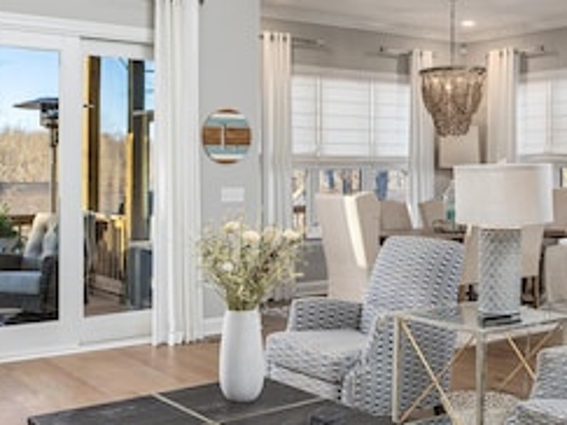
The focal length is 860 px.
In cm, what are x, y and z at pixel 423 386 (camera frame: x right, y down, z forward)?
(66, 81, 403)

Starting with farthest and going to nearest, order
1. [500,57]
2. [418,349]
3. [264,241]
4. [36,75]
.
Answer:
[500,57]
[36,75]
[418,349]
[264,241]

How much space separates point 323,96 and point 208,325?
10.1 feet

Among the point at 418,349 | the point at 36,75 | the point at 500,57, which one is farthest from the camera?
the point at 500,57

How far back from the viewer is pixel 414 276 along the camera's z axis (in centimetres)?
419

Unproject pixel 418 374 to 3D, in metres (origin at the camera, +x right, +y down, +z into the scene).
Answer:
(0.64, 0.75, 3.98)

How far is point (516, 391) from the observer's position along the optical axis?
470 cm

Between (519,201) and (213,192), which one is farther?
(213,192)

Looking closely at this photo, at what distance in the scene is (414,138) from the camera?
9.14 metres

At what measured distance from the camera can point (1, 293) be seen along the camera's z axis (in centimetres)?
579

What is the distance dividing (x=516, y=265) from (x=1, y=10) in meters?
3.73

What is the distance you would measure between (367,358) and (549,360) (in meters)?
0.91

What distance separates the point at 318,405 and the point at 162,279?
3326 millimetres

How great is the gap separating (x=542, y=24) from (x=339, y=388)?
5.87 meters

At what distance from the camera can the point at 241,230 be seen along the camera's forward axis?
3.11 metres

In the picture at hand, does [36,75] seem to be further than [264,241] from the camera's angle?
Yes

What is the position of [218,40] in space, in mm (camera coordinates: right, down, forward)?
(-479, -1293, 6466)

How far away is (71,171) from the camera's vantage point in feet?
19.6

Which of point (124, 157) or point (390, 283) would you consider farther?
point (124, 157)

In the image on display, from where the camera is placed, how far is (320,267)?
8.46m

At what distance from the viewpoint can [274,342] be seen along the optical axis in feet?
14.0

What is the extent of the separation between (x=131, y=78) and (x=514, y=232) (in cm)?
344

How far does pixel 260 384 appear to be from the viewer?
10.4 feet
